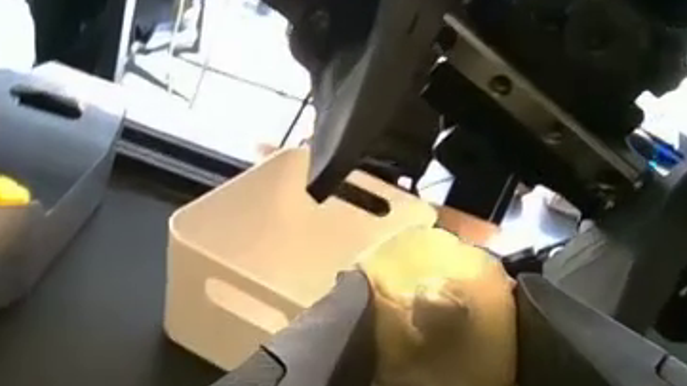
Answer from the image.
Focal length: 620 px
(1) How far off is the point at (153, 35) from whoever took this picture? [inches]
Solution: 87.4 inches
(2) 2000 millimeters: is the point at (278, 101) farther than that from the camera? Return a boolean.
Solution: true
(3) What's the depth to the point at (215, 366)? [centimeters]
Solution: 39.0 centimeters
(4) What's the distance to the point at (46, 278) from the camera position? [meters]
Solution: 0.413 meters
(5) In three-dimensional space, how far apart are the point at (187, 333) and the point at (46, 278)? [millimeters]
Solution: 108 millimeters
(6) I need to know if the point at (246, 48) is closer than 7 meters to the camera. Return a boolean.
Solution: true
